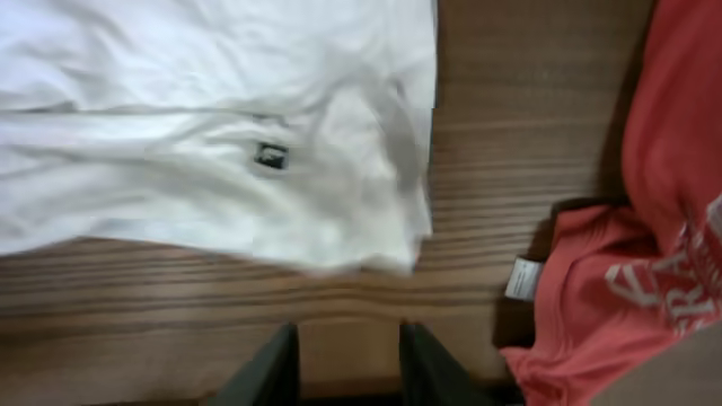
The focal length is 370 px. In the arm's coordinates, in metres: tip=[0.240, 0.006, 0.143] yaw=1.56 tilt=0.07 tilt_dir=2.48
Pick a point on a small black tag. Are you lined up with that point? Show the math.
Small black tag: at (272, 153)
Going straight down, the gripper lands at: (349, 169)
Gap right in the image ≈ -0.049 m
Gap up in the image ≈ 0.010 m
Image right, in the arm's axes = (cos(yaw), sin(yaw)) = (cos(1.56), sin(1.56)) = (0.011, 1.000)
Image up, in the arm's axes = (-sin(yaw), cos(yaw)) = (-1.000, 0.011)
Move = gap right × image right + gap up × image up = -0.049 × (0.011, 1.000) + 0.010 × (-1.000, 0.011) = (-0.011, -0.049) m
Goal = tip + move = (0.240, 0.006) + (-0.011, -0.049) = (0.229, -0.043) m
Length of the move = √((-0.011)² + (-0.049)²) = 0.050 m
Lined up (within 0.02 m)? 0.050 ≥ 0.02, so no
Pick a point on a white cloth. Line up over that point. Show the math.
White cloth: at (153, 86)
Going straight down, the gripper lands at: (349, 169)
Gap right in the image ≈ -0.117 m
Gap up in the image ≈ 0.053 m
Image right, in the arm's axes = (cos(yaw), sin(yaw)) = (cos(1.56), sin(1.56)) = (0.011, 1.000)
Image up, in the arm's axes = (-sin(yaw), cos(yaw)) = (-1.000, 0.011)
Move = gap right × image right + gap up × image up = -0.117 × (0.011, 1.000) + 0.053 × (-1.000, 0.011) = (-0.054, -0.116) m
Goal = tip + move = (0.240, 0.006) + (-0.054, -0.116) = (0.186, -0.110) m
Length of the move = √((-0.054)² + (-0.116)²) = 0.128 m
Lined up before the move (within 0.02 m)? 0.128 ≥ 0.02, so no
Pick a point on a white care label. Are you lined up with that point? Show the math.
White care label: at (527, 268)
Going straight down, the gripper lands at: (349, 169)
Gap right in the image ≈ 0.128 m
Gap up in the image ≈ -0.074 m
Image right, in the arm's axes = (cos(yaw), sin(yaw)) = (cos(1.56), sin(1.56)) = (0.011, 1.000)
Image up, in the arm's axes = (-sin(yaw), cos(yaw)) = (-1.000, 0.011)
Move = gap right × image right + gap up × image up = 0.128 × (0.011, 1.000) + (-0.074) × (-1.000, 0.011) = (0.075, 0.127) m
Goal = tip + move = (0.240, 0.006) + (0.075, 0.127) = (0.315, 0.133) m
Length of the move = √(0.075² + 0.127²) = 0.147 m
Lined up (within 0.02 m)? 0.147 ≥ 0.02, so no
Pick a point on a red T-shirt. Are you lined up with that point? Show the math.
Red T-shirt: at (630, 288)
Going straight down, the gripper lands at: (349, 169)
Gap right in the image ≈ 0.198 m
Gap up in the image ≈ -0.083 m
Image right, in the arm's axes = (cos(yaw), sin(yaw)) = (cos(1.56), sin(1.56)) = (0.011, 1.000)
Image up, in the arm's axes = (-sin(yaw), cos(yaw)) = (-1.000, 0.011)
Move = gap right × image right + gap up × image up = 0.198 × (0.011, 1.000) + (-0.083) × (-1.000, 0.011) = (0.085, 0.197) m
Goal = tip + move = (0.240, 0.006) + (0.085, 0.197) = (0.325, 0.203) m
Length of the move = √(0.085² + 0.197²) = 0.215 m
Lined up (within 0.02 m)? 0.215 ≥ 0.02, so no
